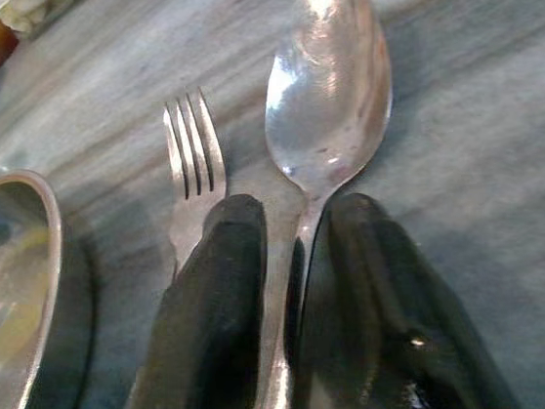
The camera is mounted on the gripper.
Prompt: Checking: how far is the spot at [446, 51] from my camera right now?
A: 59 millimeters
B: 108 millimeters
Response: B

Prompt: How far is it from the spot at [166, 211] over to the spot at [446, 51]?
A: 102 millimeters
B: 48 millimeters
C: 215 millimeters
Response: A

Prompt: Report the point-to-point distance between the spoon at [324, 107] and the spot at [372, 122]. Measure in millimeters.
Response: 15 millimeters

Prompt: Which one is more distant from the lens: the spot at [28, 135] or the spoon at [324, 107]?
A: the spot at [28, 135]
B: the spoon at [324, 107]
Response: A

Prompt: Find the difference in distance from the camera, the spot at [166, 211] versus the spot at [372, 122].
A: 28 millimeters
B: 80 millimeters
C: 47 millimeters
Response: A

